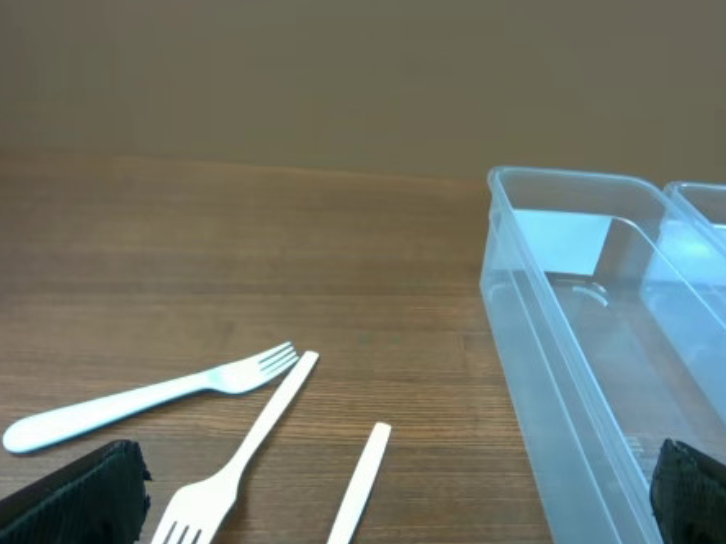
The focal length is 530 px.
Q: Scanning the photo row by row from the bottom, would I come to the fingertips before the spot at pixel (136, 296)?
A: Yes.
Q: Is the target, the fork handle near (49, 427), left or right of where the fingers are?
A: Going by the photo, left.
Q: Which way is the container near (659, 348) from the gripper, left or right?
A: Easy: right.
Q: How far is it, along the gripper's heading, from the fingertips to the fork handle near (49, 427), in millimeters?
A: Around 147 mm to go.
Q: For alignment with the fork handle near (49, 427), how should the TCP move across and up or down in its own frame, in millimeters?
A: It's 188 mm left and 123 mm down.
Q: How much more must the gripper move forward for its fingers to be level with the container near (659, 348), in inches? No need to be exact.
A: Still 10 in.
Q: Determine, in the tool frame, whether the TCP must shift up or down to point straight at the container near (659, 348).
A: The gripper should go down.
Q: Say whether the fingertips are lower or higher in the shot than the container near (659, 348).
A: In the shot, the fingertips appear lower than the container near (659, 348).
